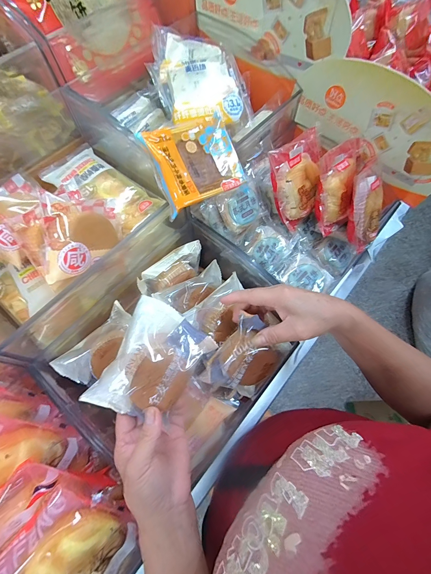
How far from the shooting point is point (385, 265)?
1.44 m

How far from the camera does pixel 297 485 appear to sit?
0.22 metres

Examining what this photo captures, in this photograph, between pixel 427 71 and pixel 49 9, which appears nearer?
pixel 49 9

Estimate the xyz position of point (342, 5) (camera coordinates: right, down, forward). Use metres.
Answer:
(0.168, -0.372, 0.355)

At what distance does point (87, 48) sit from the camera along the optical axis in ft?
1.45

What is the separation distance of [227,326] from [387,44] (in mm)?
510

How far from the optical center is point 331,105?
45.2 cm

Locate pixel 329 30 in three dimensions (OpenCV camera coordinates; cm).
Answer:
(16.4, -36.8, 38.6)

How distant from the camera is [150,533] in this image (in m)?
0.25

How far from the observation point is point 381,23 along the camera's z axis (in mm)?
453

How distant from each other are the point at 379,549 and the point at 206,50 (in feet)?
2.13

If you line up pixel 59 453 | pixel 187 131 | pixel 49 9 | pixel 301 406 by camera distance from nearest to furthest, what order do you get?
1. pixel 59 453
2. pixel 187 131
3. pixel 49 9
4. pixel 301 406

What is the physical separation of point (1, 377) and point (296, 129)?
631 millimetres

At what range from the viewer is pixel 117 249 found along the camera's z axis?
35.1cm

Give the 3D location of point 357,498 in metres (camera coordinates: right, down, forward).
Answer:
(0.105, 0.155, 0.197)

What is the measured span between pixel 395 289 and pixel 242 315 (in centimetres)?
138.6

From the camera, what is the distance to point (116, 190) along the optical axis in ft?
1.38

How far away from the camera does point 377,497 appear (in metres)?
0.19

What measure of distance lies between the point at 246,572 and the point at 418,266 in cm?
166.9

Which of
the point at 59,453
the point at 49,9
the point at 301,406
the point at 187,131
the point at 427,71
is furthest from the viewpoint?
the point at 301,406

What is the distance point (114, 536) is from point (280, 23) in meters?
0.71

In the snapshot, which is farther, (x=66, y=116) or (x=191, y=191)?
(x=66, y=116)
